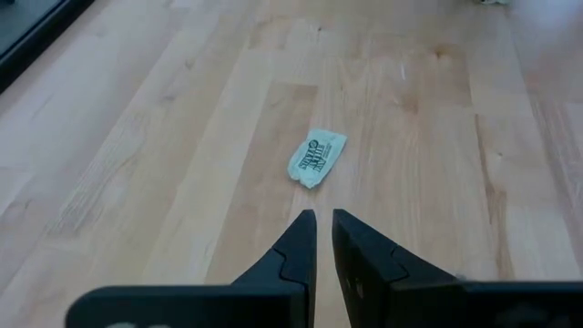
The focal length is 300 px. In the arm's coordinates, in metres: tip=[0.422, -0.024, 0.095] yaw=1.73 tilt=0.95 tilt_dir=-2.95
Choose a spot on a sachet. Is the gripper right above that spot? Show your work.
Sachet: pixel (316, 157)
Going straight down, the gripper lands at: (317, 282)
Gap right in the image ≈ 0.003 m
Gap up in the image ≈ 0.096 m
Image right, in the arm's axes = (cos(yaw), sin(yaw)) = (cos(1.73), sin(1.73)) = (-0.159, 0.987)
Image up, in the arm's axes = (-sin(yaw), cos(yaw)) = (-0.987, -0.159)
Move = gap right × image right + gap up × image up = 0.003 × (-0.159, 0.987) + 0.096 × (-0.987, -0.159) = (-0.095, -0.012) m
Goal = tip + move = (0.422, -0.024) + (-0.095, -0.012) = (0.327, -0.036) m
Distance to move = √((-0.095)² + (-0.012)²) = 0.096 m
Lined up (within 0.02 m)? 0.096 ≥ 0.02, so no
